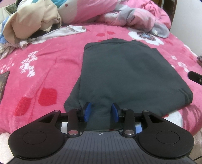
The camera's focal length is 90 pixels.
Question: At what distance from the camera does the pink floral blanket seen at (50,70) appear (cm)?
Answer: 21.7 cm

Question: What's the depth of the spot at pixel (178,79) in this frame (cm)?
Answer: 18.9 cm

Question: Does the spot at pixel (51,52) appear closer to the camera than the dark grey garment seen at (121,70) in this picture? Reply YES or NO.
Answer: NO

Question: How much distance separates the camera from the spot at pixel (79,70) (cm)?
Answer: 22.4 cm

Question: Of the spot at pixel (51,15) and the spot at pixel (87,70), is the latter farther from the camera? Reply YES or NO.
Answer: NO

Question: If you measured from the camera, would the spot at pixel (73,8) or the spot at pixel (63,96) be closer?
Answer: The spot at pixel (63,96)

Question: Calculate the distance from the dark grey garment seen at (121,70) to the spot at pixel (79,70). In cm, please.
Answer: 9.7 cm

